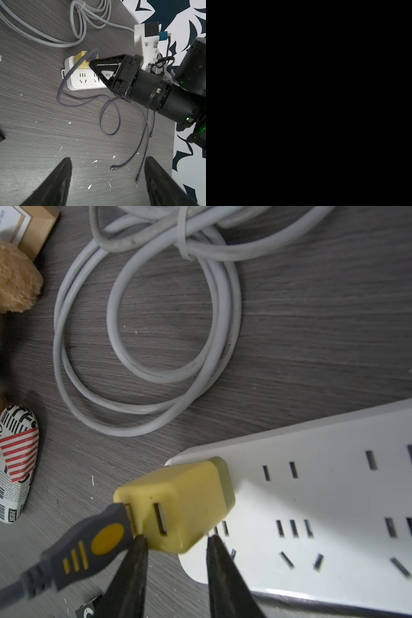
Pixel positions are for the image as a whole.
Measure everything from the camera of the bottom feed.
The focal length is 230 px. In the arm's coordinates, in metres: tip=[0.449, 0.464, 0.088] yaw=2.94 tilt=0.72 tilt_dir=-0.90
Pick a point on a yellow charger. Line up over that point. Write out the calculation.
Yellow charger: pixel (178, 502)
Spot straight below the gripper: (183, 545)
Gap right in the picture ≈ 0.002 m
Gap up in the picture ≈ 0.020 m
Picture right, in the arm's axes = (cos(yaw), sin(yaw)) = (cos(2.94), sin(2.94)) = (-0.980, 0.200)
Picture up, in the arm's axes = (-sin(yaw), cos(yaw)) = (-0.200, -0.980)
Move = gap right × picture right + gap up × picture up = 0.002 × (-0.980, 0.200) + 0.020 × (-0.200, -0.980) = (-0.006, -0.019) m
Goal = tip + move = (0.449, 0.464) + (-0.006, -0.019) = (0.443, 0.445) m
Distance to move = √((-0.006)² + (-0.019)²) = 0.01992 m
Lined up before moving (within 0.02 m)? 0.01992 < 0.02, so yes
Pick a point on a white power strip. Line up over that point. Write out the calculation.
White power strip: pixel (364, 491)
Spot straight below the gripper: (183, 545)
Gap right in the picture ≈ 0.061 m
Gap up in the picture ≈ 0.023 m
Picture right, in the arm's axes = (cos(yaw), sin(yaw)) = (cos(2.94), sin(2.94)) = (-0.980, 0.200)
Picture up, in the arm's axes = (-sin(yaw), cos(yaw)) = (-0.200, -0.980)
Move = gap right × picture right + gap up × picture up = 0.061 × (-0.980, 0.200) + 0.023 × (-0.200, -0.980) = (-0.064, -0.010) m
Goal = tip + move = (0.449, 0.464) + (-0.064, -0.010) = (0.385, 0.454) m
Distance to move = √((-0.064)² + (-0.010)²) = 0.065 m
Lined up before moving (within 0.02 m)? 0.065 ≥ 0.02, so no
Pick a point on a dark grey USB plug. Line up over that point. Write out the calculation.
Dark grey USB plug: pixel (85, 548)
Spot straight below the gripper: (183, 545)
Gap right in the picture ≈ -0.021 m
Gap up in the picture ≈ 0.007 m
Picture right, in the arm's axes = (cos(yaw), sin(yaw)) = (cos(2.94), sin(2.94)) = (-0.980, 0.200)
Picture up, in the arm's axes = (-sin(yaw), cos(yaw)) = (-0.200, -0.980)
Move = gap right × picture right + gap up × picture up = -0.021 × (-0.980, 0.200) + 0.007 × (-0.200, -0.980) = (0.019, -0.011) m
Goal = tip + move = (0.449, 0.464) + (0.019, -0.011) = (0.468, 0.453) m
Distance to move = √(0.019² + (-0.011)²) = 0.022 m
Lined up before moving (within 0.02 m)? 0.022 ≥ 0.02, so no
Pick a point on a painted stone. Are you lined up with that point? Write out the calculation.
Painted stone: pixel (14, 462)
Spot straight below the gripper: (183, 545)
Gap right in the picture ≈ -0.260 m
Gap up in the picture ≈ -0.009 m (measured parallel to the ground, though from here the point appears above the landing spot)
Picture right, in the arm's axes = (cos(yaw), sin(yaw)) = (cos(2.94), sin(2.94)) = (-0.980, 0.200)
Picture up, in the arm's axes = (-sin(yaw), cos(yaw)) = (-0.200, -0.980)
Move = gap right × picture right + gap up × picture up = -0.260 × (-0.980, 0.200) + (-0.009) × (-0.200, -0.980) = (0.257, -0.043) m
Goal = tip + move = (0.449, 0.464) + (0.257, -0.043) = (0.706, 0.421) m
Distance to move = √(0.257² + (-0.043)²) = 0.261 m
Lined up (within 0.02 m)? 0.261 ≥ 0.02, so no
